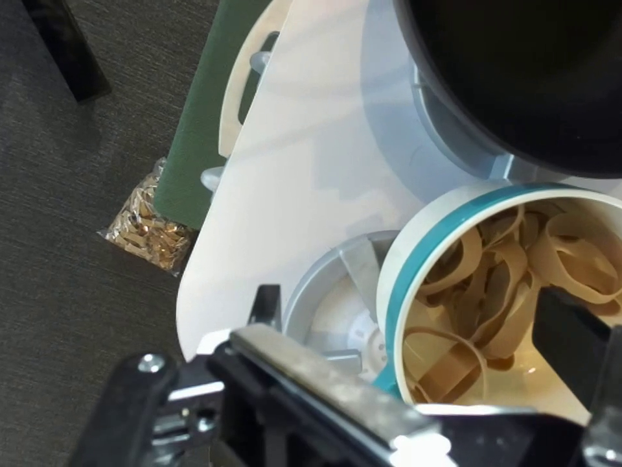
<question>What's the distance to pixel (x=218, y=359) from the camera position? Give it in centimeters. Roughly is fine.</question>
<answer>11</answer>
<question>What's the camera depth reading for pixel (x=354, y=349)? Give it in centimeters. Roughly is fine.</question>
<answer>25</answer>
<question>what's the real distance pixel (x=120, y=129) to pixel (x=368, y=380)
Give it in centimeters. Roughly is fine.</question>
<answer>94</answer>
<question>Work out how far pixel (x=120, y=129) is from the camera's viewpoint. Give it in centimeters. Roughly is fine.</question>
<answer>103</answer>
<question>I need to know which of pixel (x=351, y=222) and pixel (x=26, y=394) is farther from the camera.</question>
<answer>pixel (x=26, y=394)</answer>
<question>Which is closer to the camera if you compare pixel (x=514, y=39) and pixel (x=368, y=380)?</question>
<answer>pixel (x=514, y=39)</answer>
